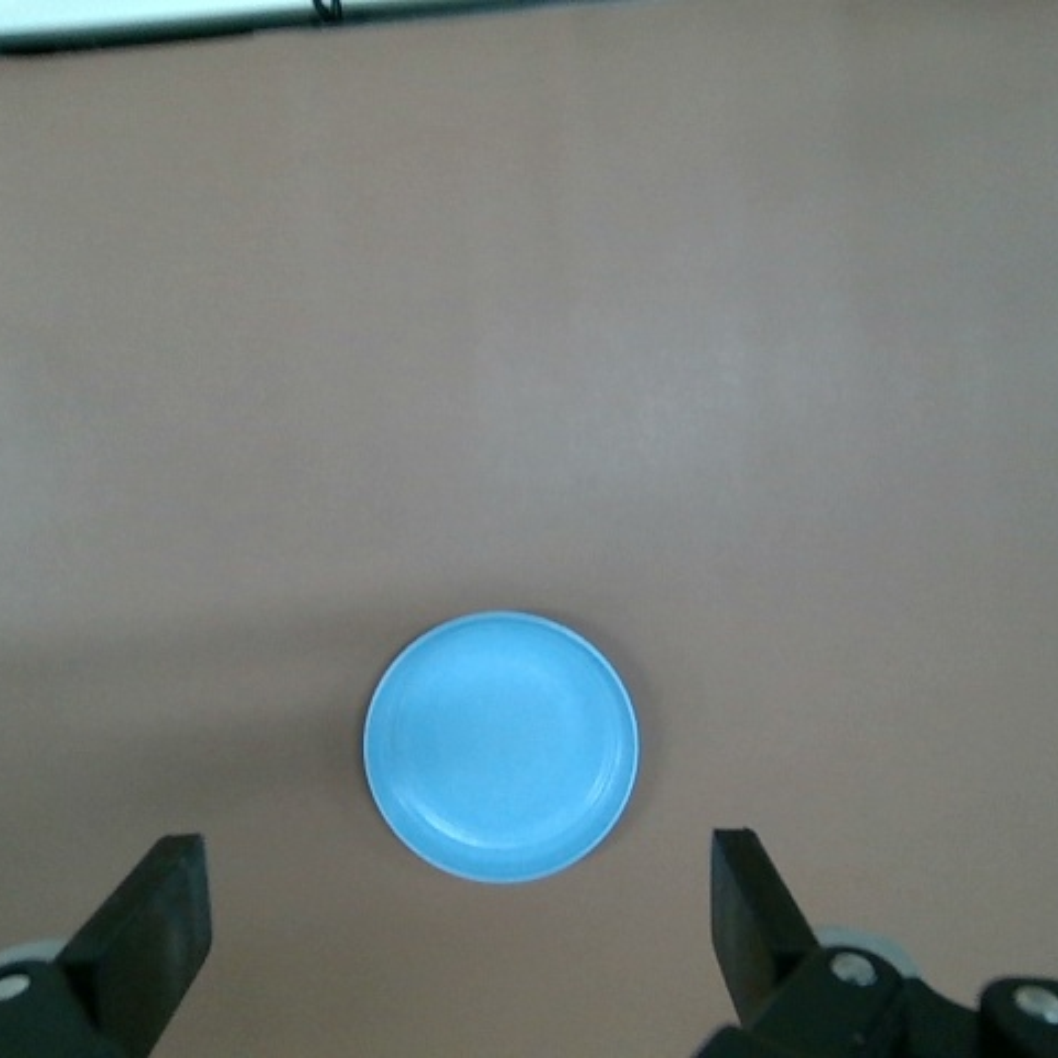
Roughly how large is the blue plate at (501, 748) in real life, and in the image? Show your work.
Real size ≈ 19.7 cm
Edge pixels: (364, 747), (638, 747)
Size in pixels = 638 - 364 = 274 px
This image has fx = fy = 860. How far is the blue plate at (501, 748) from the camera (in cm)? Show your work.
Depth = focal length × real size / size in pixels = 860 × 19.7 / 274 = 61.8 cm
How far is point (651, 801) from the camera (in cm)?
63.5
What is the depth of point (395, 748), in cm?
62.7
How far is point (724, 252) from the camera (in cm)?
61.9
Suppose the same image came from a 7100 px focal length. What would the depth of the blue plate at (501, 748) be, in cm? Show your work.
Depth = focal length × real size / size in pixels = 7100 × 19.7 / 274 = 510.5 cm
